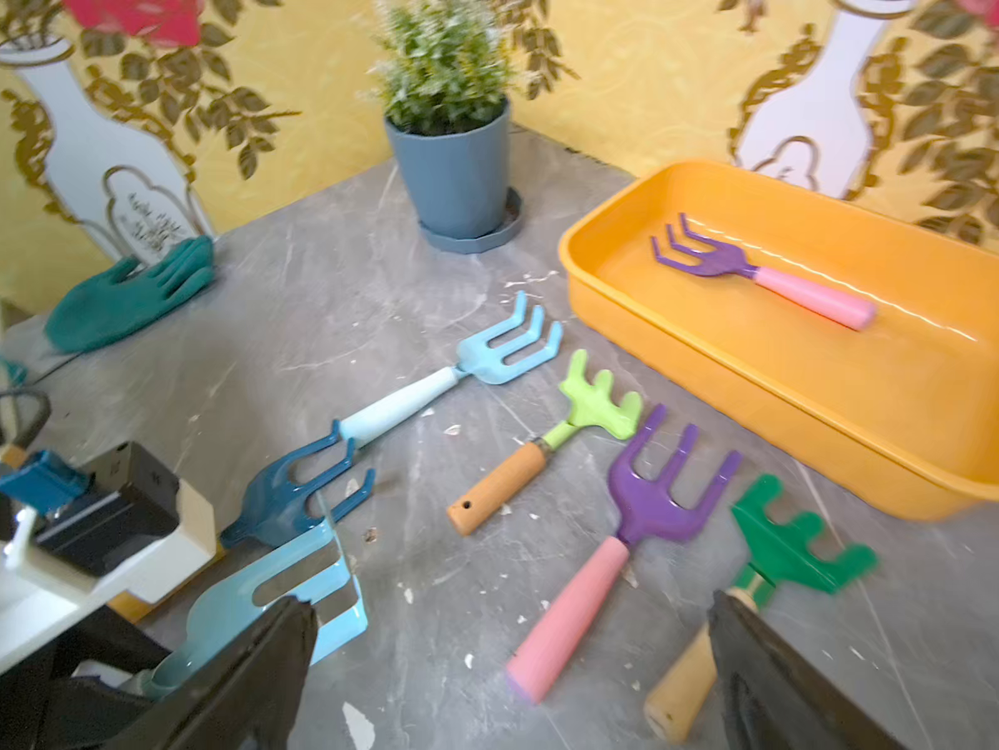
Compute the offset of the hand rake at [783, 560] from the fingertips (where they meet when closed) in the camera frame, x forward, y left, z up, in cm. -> (17.9, -18.8, -6.0)
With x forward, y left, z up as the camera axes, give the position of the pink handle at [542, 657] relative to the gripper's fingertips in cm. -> (14.5, -2.7, -9.8)
